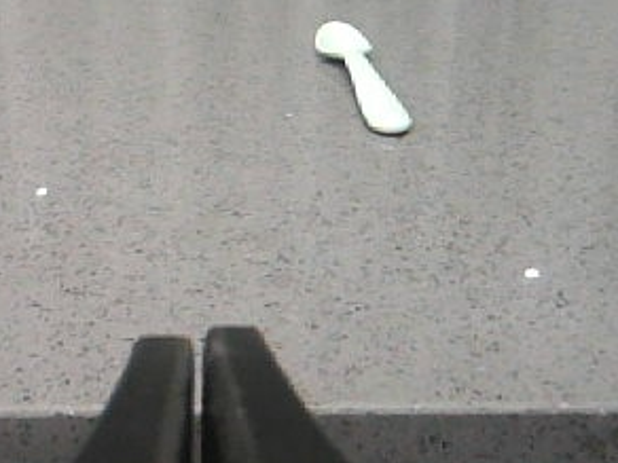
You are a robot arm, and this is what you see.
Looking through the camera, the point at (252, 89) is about 0.580m away.
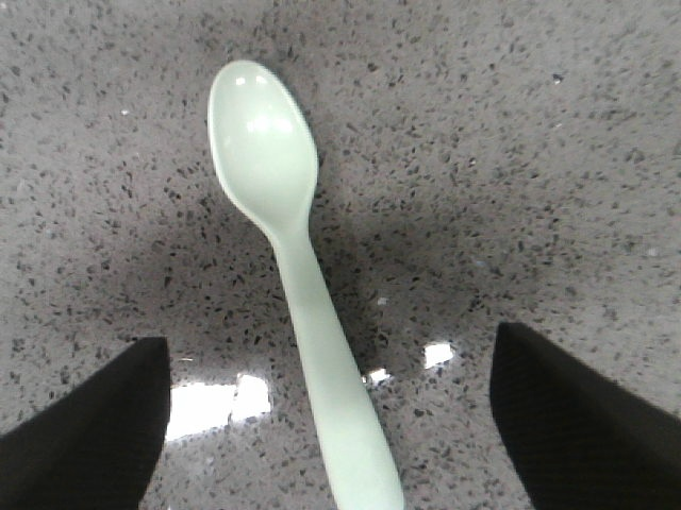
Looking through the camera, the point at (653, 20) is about 0.192m away.
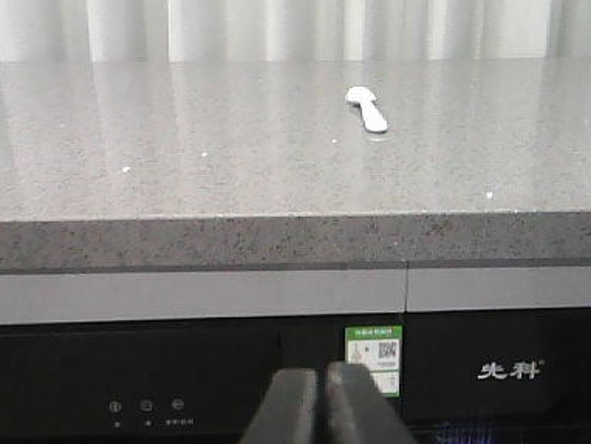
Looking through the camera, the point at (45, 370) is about 0.602m away.
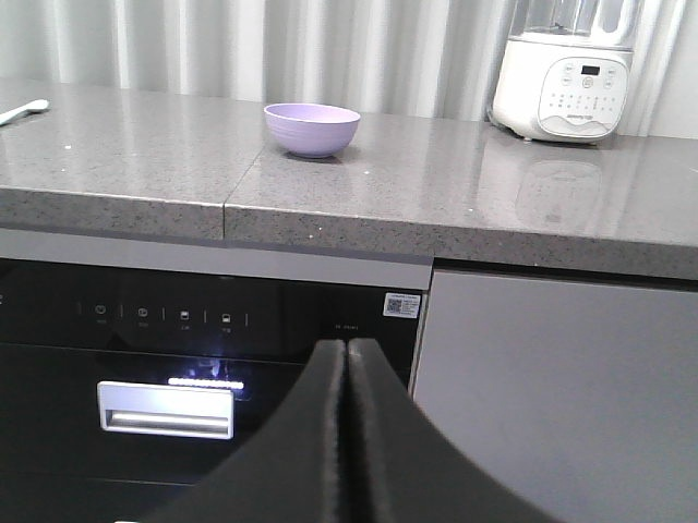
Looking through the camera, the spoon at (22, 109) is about 0.827m away.
